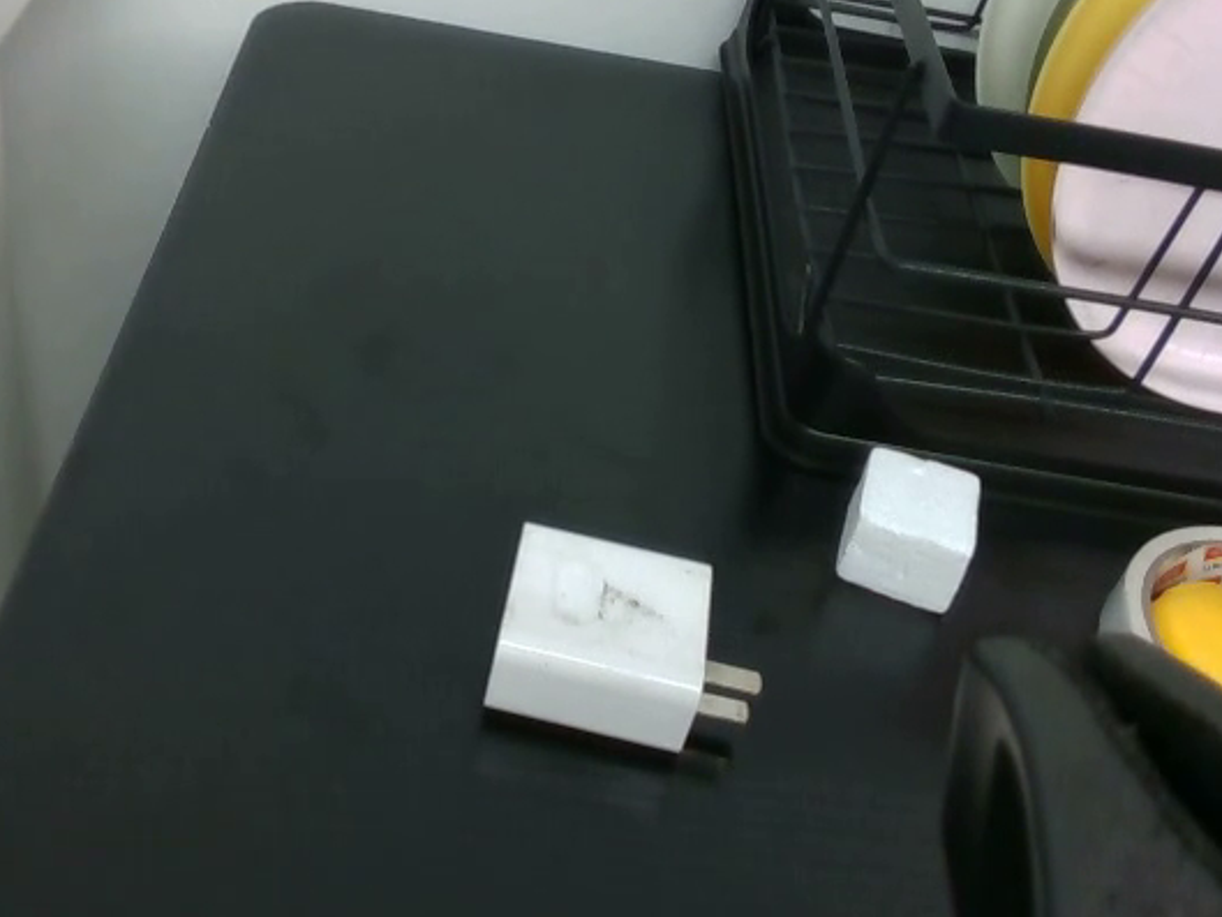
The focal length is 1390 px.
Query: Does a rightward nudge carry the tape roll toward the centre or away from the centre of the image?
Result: away from the centre
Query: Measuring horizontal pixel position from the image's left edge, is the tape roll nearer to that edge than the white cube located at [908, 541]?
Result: no
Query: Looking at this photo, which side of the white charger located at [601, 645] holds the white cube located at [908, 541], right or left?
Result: right
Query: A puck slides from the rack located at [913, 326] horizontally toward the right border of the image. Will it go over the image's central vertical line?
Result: no
